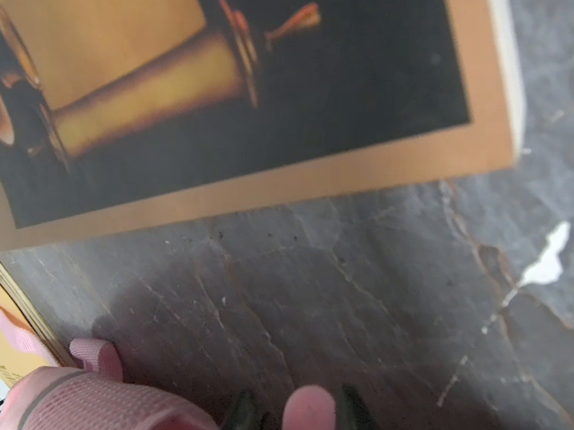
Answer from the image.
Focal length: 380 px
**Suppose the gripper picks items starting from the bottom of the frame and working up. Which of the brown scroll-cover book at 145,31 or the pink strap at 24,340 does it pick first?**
the pink strap

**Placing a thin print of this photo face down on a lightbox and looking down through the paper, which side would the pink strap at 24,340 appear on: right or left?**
right

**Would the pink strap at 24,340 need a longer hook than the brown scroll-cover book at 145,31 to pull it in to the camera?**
yes

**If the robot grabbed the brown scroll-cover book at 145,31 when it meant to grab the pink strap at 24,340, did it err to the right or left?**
right

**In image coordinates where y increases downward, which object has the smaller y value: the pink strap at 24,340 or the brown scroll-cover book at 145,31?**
the brown scroll-cover book

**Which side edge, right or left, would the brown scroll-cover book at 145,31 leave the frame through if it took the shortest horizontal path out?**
left

